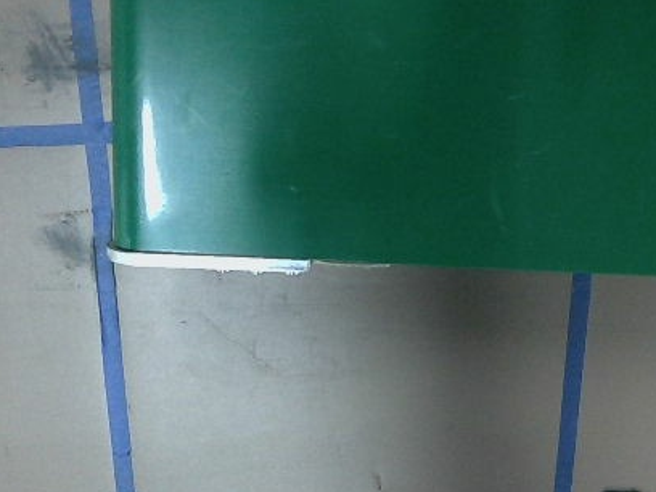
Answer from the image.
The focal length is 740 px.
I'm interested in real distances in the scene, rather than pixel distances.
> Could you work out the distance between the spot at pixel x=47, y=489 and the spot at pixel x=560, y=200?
About 30.8cm
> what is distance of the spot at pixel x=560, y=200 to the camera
About 29.8cm
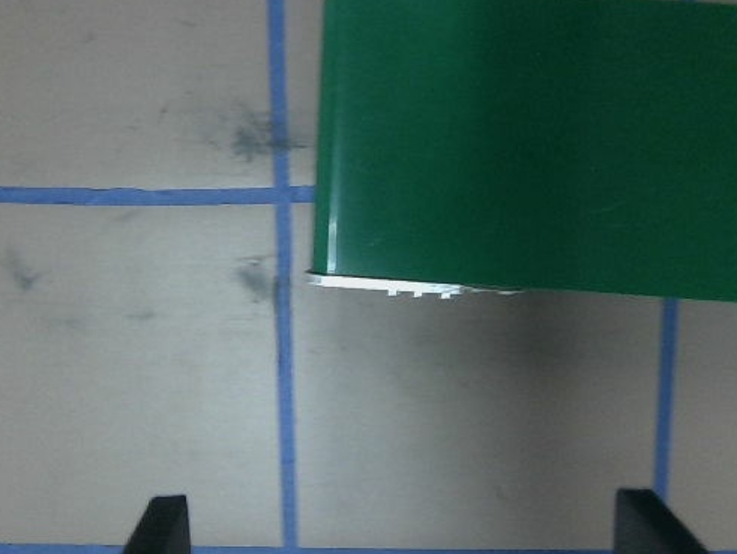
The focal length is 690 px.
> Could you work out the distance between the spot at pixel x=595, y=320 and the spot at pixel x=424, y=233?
About 14.9cm
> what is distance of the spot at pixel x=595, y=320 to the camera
About 44.3cm
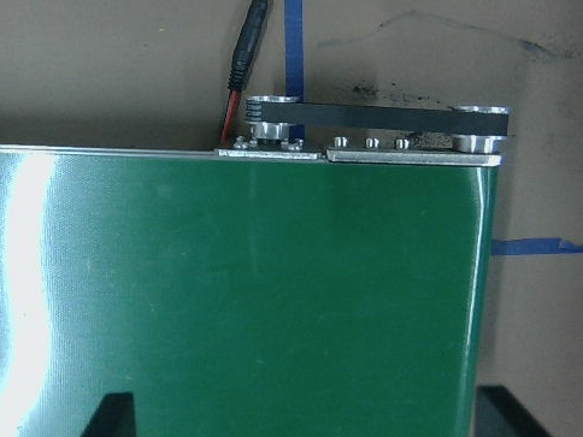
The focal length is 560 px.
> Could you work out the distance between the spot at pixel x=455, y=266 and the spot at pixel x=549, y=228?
About 10.4cm
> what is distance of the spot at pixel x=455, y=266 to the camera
About 26.4cm
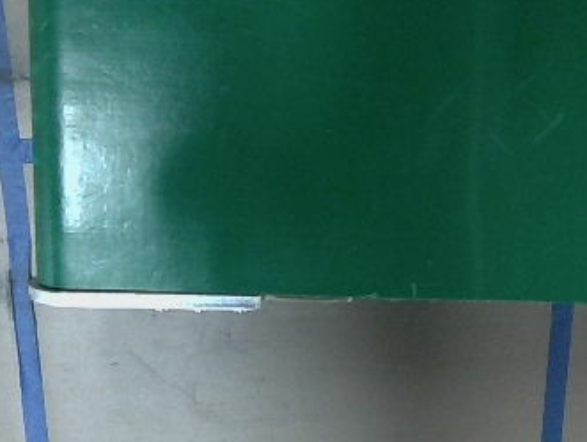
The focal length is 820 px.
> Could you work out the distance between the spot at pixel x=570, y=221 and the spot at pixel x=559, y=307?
About 9.6cm
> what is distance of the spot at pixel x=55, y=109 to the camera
About 27.0cm
